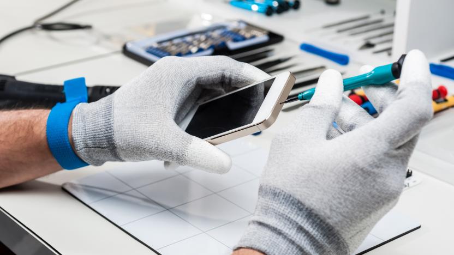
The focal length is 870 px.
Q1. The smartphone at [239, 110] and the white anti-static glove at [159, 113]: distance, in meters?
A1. Approximately 0.071 meters.

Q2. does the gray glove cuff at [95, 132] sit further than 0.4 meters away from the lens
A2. Yes.

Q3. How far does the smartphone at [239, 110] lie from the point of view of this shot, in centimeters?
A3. Approximately 76.7 centimeters.

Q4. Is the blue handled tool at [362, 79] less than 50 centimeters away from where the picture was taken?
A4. No.

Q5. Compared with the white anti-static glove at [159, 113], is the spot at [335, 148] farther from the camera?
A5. No.

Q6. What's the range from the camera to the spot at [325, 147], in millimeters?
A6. Approximately 652 millimeters.

